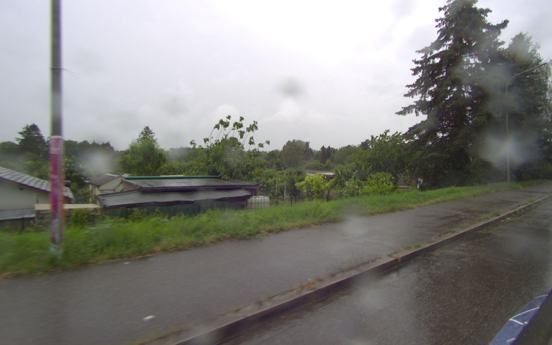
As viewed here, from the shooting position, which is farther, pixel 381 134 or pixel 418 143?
pixel 381 134

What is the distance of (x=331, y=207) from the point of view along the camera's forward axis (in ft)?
25.7

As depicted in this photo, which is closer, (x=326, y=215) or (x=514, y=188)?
(x=326, y=215)

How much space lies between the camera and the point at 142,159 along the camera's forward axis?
17.1 m

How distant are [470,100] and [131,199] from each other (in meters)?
20.6

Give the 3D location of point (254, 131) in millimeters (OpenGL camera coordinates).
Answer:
(-1399, 2533, -19115)

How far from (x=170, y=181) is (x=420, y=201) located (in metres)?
10.3

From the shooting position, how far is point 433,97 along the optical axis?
68.9 ft

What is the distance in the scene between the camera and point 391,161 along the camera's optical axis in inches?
1275

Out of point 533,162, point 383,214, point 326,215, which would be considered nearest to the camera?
point 326,215

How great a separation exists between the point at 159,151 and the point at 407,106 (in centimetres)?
1773

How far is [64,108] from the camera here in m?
4.21

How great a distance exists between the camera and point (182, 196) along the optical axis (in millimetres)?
11669

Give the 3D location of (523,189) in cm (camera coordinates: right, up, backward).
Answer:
(1624, -111, -1991)

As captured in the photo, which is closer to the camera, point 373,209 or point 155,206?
point 373,209

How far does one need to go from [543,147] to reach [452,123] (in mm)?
12641

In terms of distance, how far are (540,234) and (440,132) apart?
14.9 meters

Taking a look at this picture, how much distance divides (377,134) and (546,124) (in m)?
16.5

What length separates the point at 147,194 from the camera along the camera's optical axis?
11286 millimetres

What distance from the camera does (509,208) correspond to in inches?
419

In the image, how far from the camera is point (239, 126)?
55.9ft

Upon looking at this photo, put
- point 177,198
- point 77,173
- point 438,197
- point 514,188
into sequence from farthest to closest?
point 77,173
point 514,188
point 438,197
point 177,198

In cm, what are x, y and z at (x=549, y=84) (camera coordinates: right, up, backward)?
(2833, 875, -3131)
